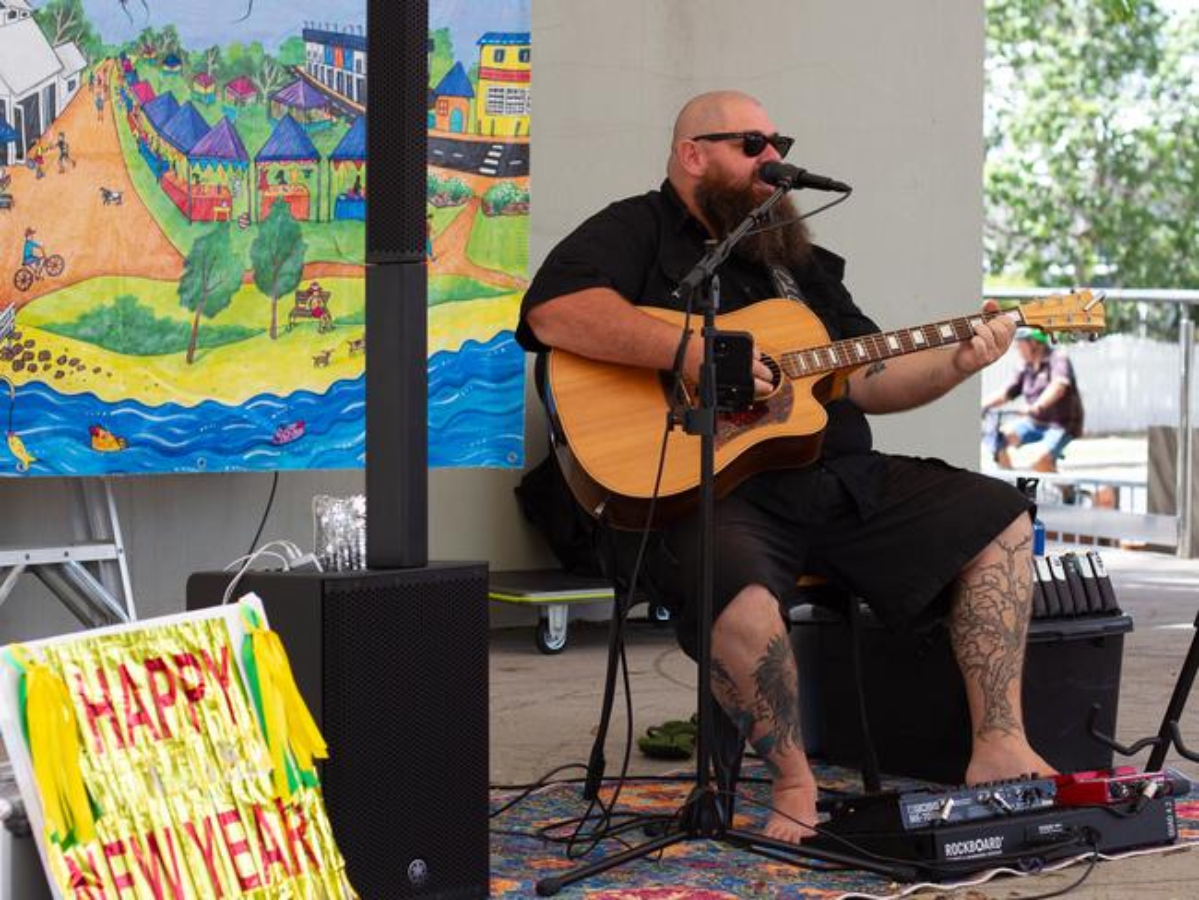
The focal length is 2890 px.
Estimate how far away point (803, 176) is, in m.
5.493
